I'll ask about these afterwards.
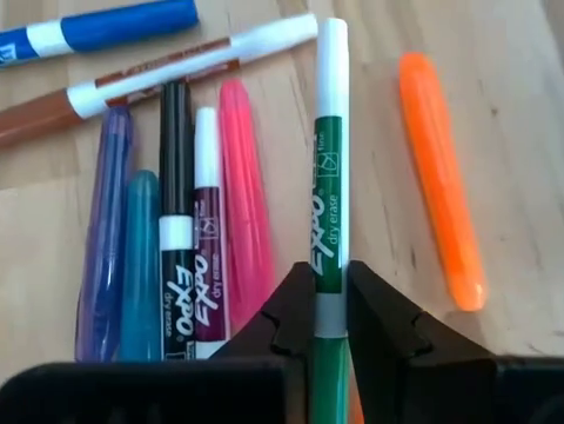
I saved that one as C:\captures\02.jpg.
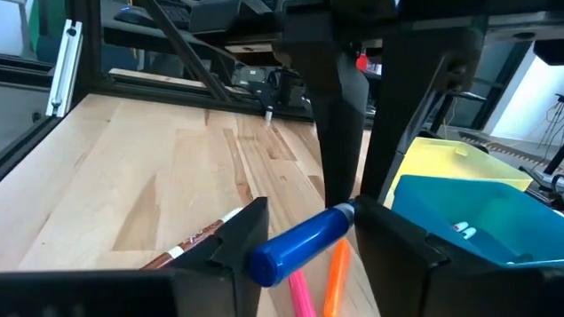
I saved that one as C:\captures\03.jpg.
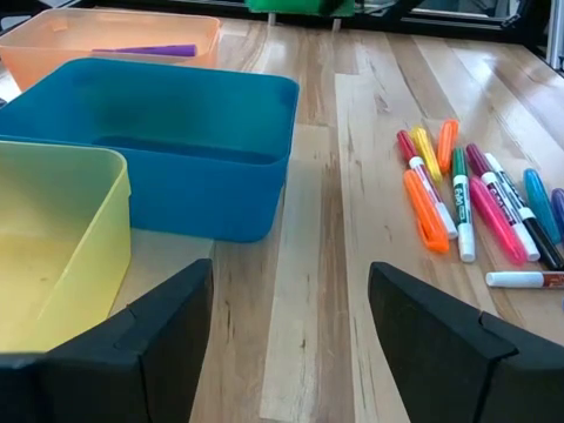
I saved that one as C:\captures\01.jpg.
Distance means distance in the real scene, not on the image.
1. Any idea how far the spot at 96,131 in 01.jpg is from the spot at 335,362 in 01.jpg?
11.0 inches
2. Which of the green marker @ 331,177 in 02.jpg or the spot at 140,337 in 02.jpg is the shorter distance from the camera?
the green marker @ 331,177 in 02.jpg
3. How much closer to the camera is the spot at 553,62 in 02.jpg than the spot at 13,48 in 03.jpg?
57.9 inches
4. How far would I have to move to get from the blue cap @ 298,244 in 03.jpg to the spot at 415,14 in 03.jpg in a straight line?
3.9 inches
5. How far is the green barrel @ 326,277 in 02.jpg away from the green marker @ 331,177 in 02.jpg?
1.0 inches
